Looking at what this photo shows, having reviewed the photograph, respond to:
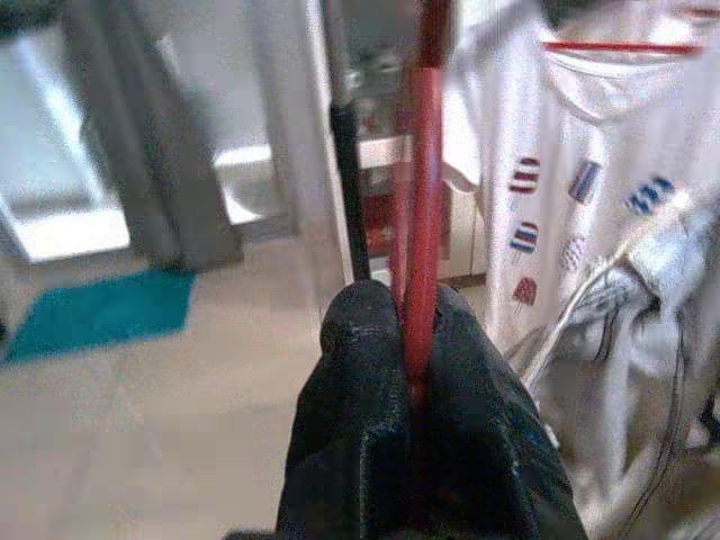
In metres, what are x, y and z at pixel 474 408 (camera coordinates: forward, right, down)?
(0.060, 0.015, 0.018)

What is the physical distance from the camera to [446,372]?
0.065 m

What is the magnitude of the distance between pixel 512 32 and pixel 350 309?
549 millimetres

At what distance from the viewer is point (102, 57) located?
97.9cm

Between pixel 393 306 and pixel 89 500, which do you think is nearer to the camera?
pixel 393 306

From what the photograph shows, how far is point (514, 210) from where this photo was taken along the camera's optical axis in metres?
0.634

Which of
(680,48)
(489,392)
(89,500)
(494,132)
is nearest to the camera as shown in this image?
(489,392)

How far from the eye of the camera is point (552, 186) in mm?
584

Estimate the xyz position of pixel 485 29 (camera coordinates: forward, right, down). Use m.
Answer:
(0.531, 0.146, -0.284)

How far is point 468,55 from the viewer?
557 millimetres

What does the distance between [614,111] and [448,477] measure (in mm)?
547

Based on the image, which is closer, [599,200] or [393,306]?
[393,306]

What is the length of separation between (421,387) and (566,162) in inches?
22.21

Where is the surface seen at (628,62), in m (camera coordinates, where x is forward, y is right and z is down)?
(0.474, 0.279, -0.220)

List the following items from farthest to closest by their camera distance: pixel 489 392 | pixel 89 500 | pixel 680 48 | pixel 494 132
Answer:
1. pixel 89 500
2. pixel 494 132
3. pixel 680 48
4. pixel 489 392

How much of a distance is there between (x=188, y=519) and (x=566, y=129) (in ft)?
2.912

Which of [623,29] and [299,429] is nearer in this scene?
[299,429]

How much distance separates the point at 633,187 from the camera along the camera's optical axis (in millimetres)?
522

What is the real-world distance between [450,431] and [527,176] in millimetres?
594

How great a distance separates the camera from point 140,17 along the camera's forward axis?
97.5 cm

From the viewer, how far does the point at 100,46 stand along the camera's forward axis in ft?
3.173

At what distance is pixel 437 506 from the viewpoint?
0.205 feet
